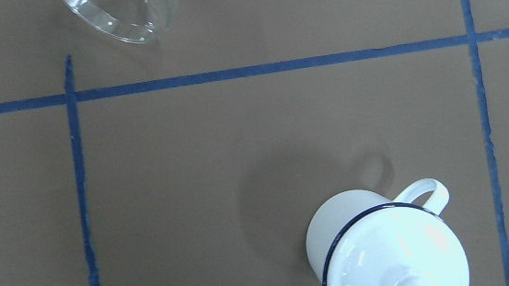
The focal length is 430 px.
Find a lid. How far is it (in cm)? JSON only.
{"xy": [395, 259], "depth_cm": 30.3}
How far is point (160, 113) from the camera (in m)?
0.402
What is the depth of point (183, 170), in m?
0.402
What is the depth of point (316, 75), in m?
0.419
